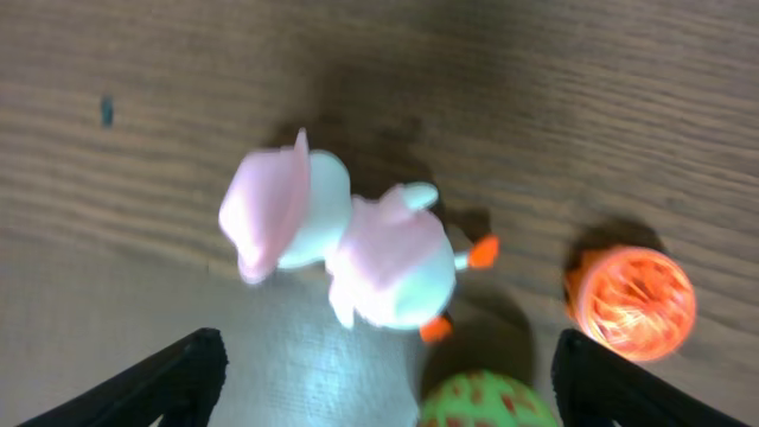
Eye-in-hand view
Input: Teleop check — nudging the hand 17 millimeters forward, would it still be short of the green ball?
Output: Yes
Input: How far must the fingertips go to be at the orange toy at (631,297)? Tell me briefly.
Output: roughly 138 millimeters
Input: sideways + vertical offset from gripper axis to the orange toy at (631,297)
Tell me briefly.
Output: The gripper should go 113 millimeters right and 38 millimeters down.
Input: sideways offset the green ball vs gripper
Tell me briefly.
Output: Maybe 42 millimeters right.
